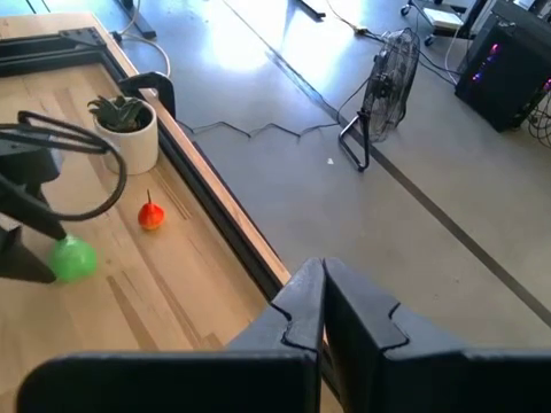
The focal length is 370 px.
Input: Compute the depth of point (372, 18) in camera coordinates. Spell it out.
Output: three thousand one hundred fifty-nine millimetres
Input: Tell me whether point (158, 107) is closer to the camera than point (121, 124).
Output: nope
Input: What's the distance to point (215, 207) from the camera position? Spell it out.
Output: four hundred ninety-three millimetres
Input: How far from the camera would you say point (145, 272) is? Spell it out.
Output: four hundred thirty millimetres
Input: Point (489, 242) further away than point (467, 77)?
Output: nope
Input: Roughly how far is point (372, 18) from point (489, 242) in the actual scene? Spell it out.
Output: two thousand two hundred eighty-one millimetres
